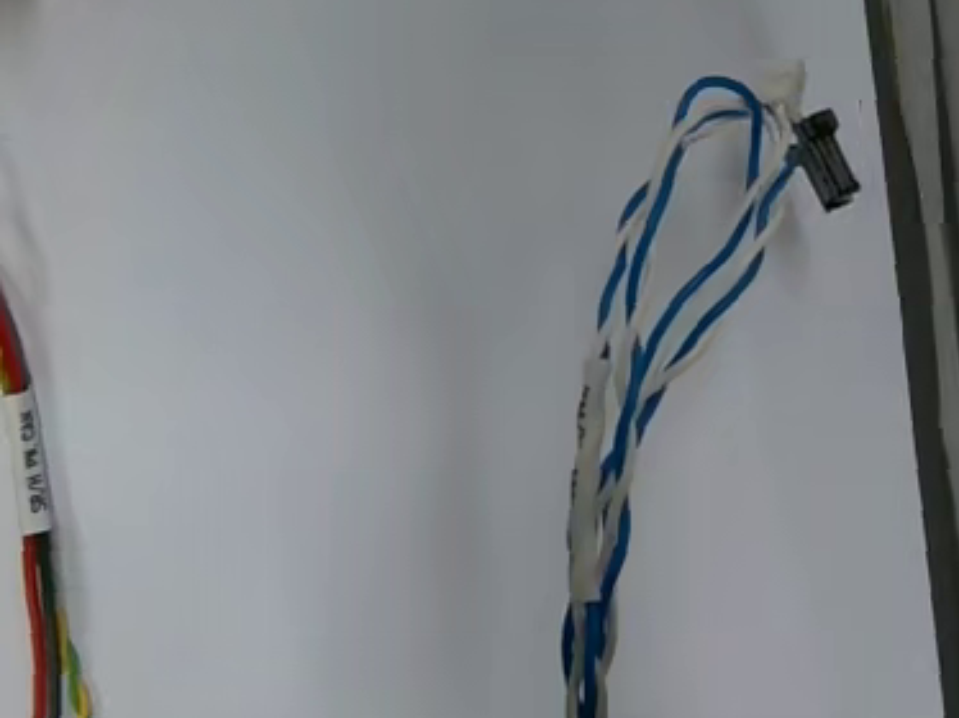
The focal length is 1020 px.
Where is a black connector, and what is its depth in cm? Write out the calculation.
Location: (819, 147)
Edge pixels: (810, 117), (840, 207)
Size in pixels = sqrt((840 - 810)^2 + (207 - 117)^2) = 95 px
Actual size: about 1.4 cm
Distance = focal length * actual size / size in pixels = 1020 * 1.4 / 95 = 15.0 cm
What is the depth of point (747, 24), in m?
0.143
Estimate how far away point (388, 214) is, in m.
0.151
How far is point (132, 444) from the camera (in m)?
0.161
